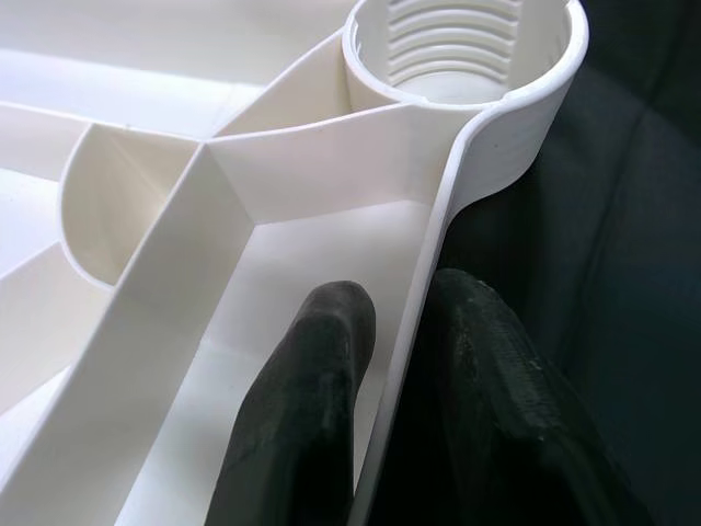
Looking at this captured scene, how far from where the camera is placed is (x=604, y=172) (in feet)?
0.404

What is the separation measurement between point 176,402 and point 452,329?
8.8 centimetres

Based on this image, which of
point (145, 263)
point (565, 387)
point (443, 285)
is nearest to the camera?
point (565, 387)

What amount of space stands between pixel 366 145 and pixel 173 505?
10.3 centimetres

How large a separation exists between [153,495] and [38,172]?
126 mm

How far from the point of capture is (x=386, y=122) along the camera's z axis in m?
0.106

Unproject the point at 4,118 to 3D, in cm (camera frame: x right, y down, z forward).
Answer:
(-11.9, -4.8, 15.1)

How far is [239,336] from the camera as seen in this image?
0.128 m

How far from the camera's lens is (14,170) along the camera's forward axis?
172 mm

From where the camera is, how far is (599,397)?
9.6cm

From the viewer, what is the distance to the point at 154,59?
19.5cm

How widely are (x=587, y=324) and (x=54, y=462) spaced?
121 millimetres

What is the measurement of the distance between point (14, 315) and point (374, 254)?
0.099 m

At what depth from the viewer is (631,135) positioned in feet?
0.415

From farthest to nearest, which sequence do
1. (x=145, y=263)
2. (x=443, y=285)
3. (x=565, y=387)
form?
(x=145, y=263)
(x=443, y=285)
(x=565, y=387)

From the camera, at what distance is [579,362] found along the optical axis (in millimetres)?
101

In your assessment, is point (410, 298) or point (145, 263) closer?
point (410, 298)

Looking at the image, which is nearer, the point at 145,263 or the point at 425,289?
the point at 425,289

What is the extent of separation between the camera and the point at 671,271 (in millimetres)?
108

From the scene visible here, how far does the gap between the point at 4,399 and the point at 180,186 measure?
2.96 inches

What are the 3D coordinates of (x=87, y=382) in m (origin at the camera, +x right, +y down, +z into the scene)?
(-0.059, 0.027, 0.097)

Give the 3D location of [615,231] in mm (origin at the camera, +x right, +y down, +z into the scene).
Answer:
(67, -8, 115)

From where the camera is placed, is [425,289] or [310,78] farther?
[310,78]
